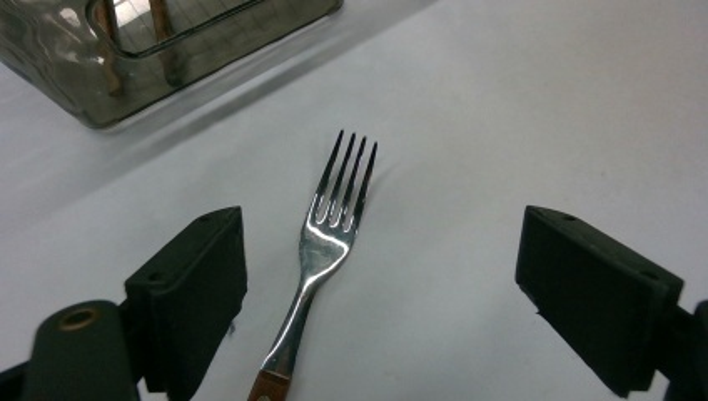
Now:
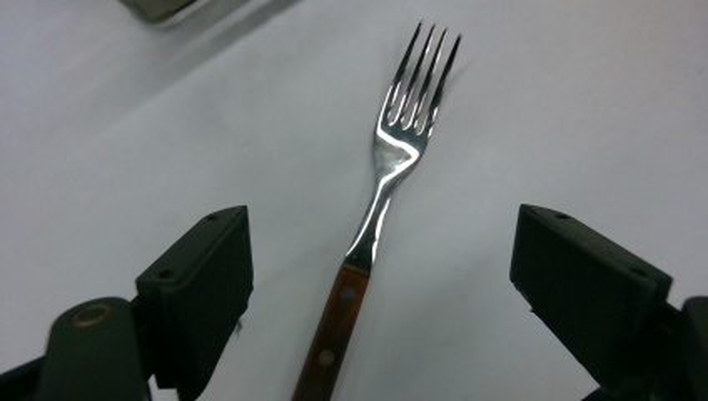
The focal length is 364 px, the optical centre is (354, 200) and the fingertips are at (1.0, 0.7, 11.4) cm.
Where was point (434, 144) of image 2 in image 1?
[362, 241]
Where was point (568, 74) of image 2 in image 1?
[485, 176]
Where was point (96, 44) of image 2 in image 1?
[40, 146]
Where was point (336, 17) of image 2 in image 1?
[270, 125]
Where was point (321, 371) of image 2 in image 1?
out of view
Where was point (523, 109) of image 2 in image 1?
[446, 207]
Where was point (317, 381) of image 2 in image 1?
out of view
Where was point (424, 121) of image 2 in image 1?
[351, 218]
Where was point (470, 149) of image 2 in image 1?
[396, 246]
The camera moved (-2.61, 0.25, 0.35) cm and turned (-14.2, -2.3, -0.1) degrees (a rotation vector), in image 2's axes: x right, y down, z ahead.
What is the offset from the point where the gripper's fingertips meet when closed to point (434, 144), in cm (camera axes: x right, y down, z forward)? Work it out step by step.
Match in image 1: (362, 241)
Lens distortion: small
Corrected for the turn = (362, 241) rotated by (14.2, 2.3, 0.1) degrees = (377, 150)
Parallax in x = 377 - 434 = -57 px
Pixels from centre = 377 - 354 = 23 px
Depth = (focal length × move right - pixels from centre × move ahead) / parallax = (364 × (-2.61) - 23 × 0.35) / (-57) = (-950.04 - 8.05) / (-57) = -958.09 / (-57) = 16.8 cm
Right of the camera = (x - centre x) × depth / focal length = (434 - 354) × 16.8 / 364 = 3.7 cm
Down from the camera = (y - centre y) × depth / focal length = (144 - 200) × 16.8 / 364 = -2.6 cm
From the fingertips = (right, down, depth) - fingertips = (3.7, -2.6, 16.8) - (1.0, 0.7, 11.4) = (2.7, -3.3, 5.4) cm
Is that point where the fingertips would close? no
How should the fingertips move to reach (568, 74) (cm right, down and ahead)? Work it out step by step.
Match in image 1: (485, 176)
Lens distortion: small
Corrected for the turn = (485, 176) rotated by (14.2, 2.3, 0.1) degrees = (509, 81)
Parallax in x = 509 - 568 = -59 px
Pixels from centre = 509 - 354 = 155 px
Depth = (focal length × move right - pixels from centre × move ahead) / parallax = (364 × (-2.61) - 155 × 0.35) / (-59) = (-950.04 - 54.25) / (-59) = -1004.29 / (-59) = 17.0 cm
Right of the camera ≈ 10.2 cm
Down from the camera ≈ -5.9 cm
From the fingertips = (right, down, depth) - fingertips = (10.2, -5.9, 17.0) - (1.0, 0.7, 11.4) = (9.2, -6.6, 5.6) cm
Is that point where the fingertips would close? no
